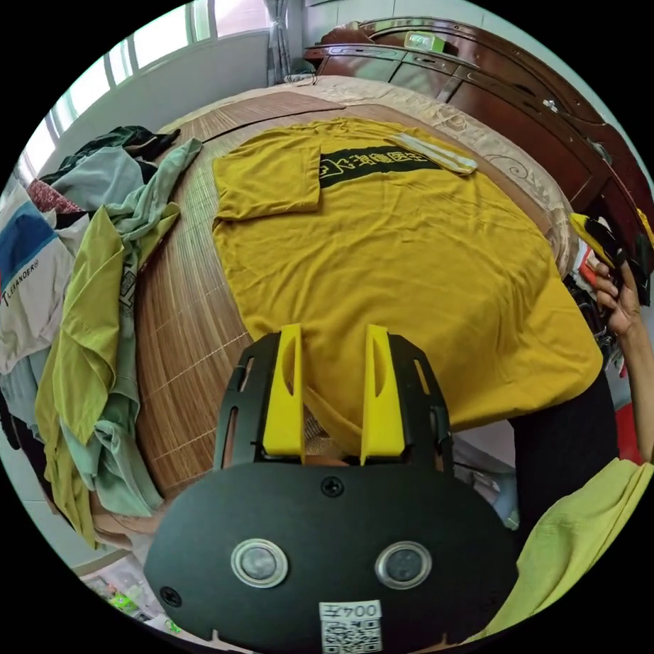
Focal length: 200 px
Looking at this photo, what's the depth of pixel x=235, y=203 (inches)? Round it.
9
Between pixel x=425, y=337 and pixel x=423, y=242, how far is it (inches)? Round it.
5
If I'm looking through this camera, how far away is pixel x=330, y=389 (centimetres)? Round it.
16
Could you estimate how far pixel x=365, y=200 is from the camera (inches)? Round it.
9
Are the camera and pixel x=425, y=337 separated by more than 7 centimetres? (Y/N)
Y.
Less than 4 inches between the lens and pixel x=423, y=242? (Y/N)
N.
